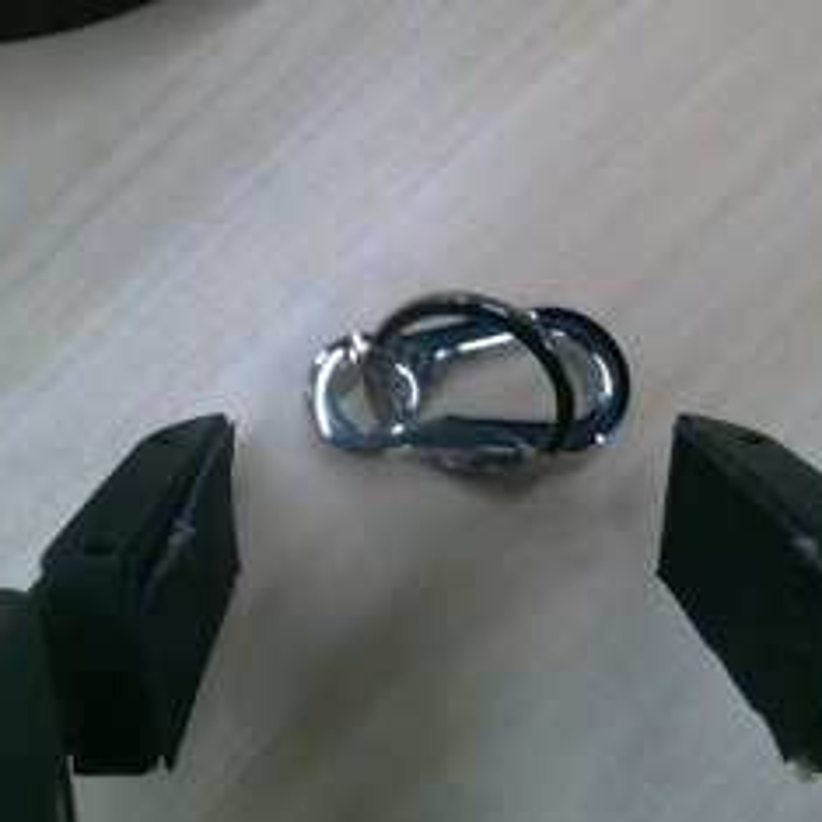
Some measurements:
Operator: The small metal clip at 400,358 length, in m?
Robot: 0.05 m
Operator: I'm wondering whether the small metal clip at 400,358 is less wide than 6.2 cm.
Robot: Yes
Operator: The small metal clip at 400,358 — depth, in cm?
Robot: 11 cm
